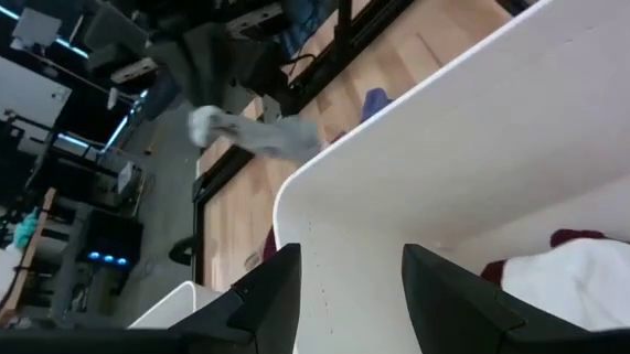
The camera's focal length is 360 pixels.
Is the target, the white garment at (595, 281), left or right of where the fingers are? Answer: right
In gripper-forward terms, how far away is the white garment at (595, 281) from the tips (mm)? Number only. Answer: 40
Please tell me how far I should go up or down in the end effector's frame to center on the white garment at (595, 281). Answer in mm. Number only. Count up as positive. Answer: -32
